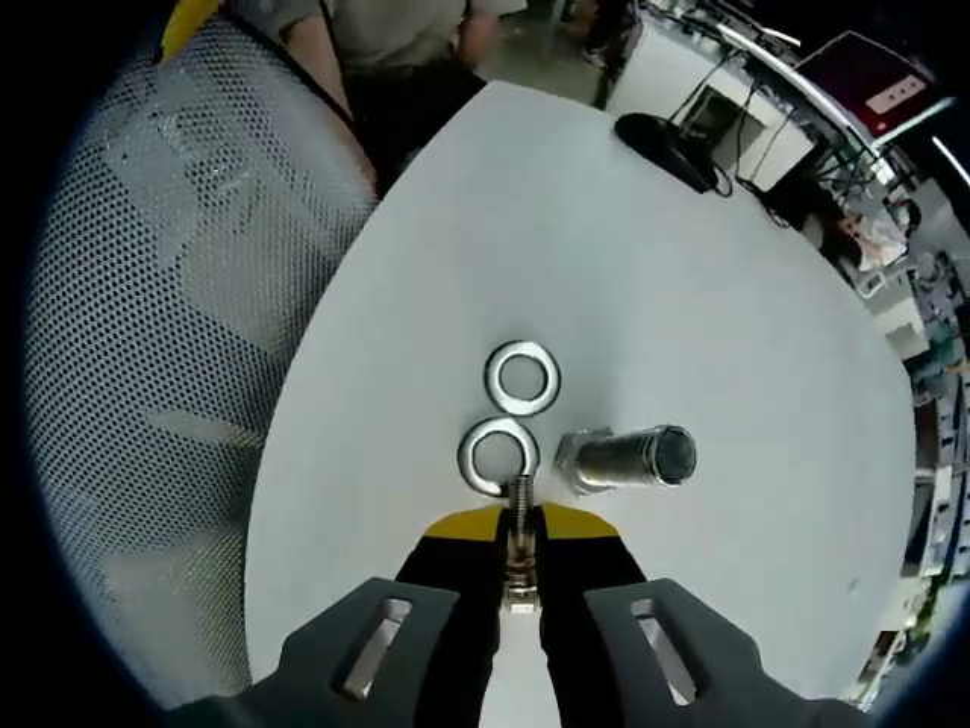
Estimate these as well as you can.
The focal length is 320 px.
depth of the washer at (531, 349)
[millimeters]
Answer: It's about 156 millimeters away.
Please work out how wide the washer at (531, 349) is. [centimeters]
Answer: I'd say 3.6 centimeters.
